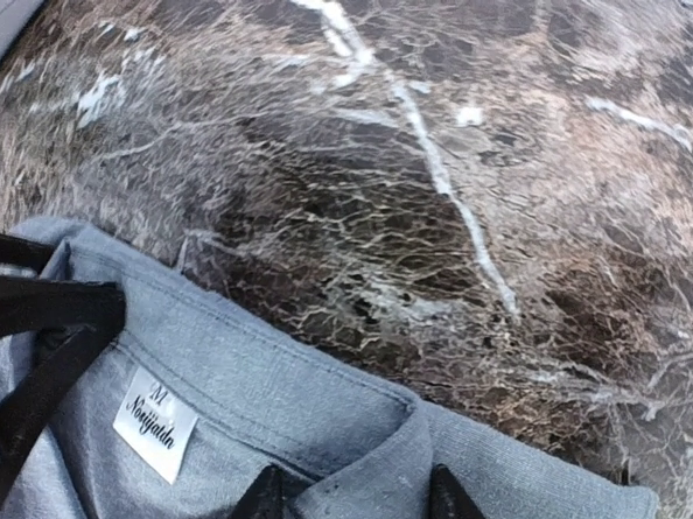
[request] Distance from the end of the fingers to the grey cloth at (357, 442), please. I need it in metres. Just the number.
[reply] 0.012
